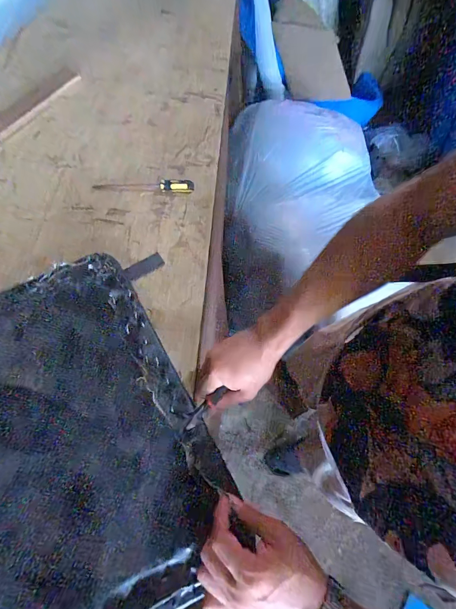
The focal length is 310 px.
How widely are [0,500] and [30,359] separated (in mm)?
149

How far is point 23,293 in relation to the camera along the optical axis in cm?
42.0

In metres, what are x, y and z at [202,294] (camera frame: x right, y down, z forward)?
(-0.040, -0.016, 0.486)

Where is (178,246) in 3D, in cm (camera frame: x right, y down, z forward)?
(-8.3, -9.8, 52.3)

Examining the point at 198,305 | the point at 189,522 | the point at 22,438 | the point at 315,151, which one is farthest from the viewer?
the point at 315,151

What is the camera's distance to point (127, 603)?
287 millimetres

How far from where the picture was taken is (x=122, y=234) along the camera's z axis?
20.80 inches

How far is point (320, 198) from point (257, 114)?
14.91 inches

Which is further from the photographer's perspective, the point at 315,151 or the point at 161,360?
the point at 315,151

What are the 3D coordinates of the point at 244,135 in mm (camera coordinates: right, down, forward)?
(59, -612, 1124)

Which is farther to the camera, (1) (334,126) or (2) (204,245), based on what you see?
(1) (334,126)

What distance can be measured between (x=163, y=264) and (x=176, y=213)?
0.341 ft

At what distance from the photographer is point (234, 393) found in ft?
1.183

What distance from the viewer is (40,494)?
0.321m

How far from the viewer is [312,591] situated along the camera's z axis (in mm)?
261

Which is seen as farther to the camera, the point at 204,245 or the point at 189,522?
the point at 204,245

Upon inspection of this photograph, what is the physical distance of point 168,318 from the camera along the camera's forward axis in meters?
0.470

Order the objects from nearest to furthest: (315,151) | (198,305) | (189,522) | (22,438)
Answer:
(189,522), (22,438), (198,305), (315,151)

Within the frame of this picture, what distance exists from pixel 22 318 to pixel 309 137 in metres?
1.121

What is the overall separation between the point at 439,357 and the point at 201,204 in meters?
0.427

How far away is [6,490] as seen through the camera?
0.321 meters

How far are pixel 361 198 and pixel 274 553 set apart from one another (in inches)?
44.29

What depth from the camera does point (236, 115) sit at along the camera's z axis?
1.081m
